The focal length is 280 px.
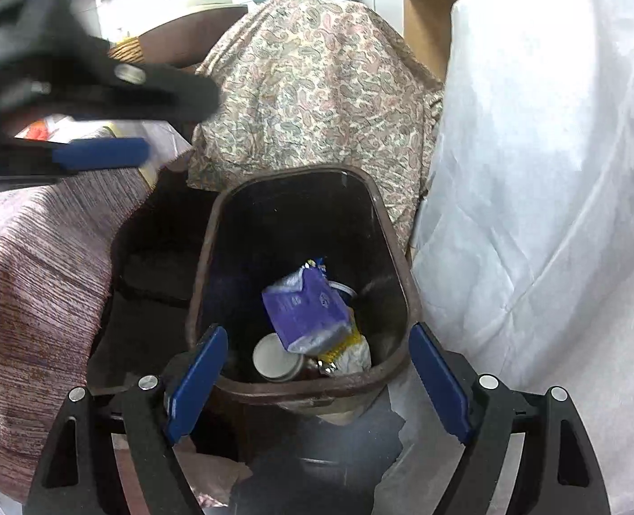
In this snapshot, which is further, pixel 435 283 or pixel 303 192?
pixel 303 192

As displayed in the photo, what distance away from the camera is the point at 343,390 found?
18.4cm

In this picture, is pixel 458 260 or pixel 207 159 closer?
pixel 458 260

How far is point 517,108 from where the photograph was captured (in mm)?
151

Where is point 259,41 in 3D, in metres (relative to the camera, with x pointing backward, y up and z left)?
(-0.410, 0.420, 0.114)

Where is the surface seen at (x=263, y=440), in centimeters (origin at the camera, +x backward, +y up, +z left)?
(-56.5, -45.2, 13.2)

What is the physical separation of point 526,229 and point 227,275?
0.32 metres

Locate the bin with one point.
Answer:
(399, 322)

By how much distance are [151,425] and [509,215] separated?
25.9 cm

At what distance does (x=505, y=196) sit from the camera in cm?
18.9

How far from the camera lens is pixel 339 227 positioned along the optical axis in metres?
0.43

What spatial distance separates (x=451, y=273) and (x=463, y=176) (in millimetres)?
113

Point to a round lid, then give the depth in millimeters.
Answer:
(273, 358), 325 millimeters

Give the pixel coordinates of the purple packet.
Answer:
[304, 313]

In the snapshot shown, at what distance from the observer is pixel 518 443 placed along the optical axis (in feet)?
0.40

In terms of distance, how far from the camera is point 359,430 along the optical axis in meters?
0.57

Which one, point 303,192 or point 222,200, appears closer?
point 222,200

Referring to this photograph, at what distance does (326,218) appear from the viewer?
1.390ft

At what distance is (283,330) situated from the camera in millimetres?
349

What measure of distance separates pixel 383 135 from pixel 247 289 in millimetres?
424

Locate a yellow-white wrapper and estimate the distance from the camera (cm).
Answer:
(349, 353), 37.0 cm
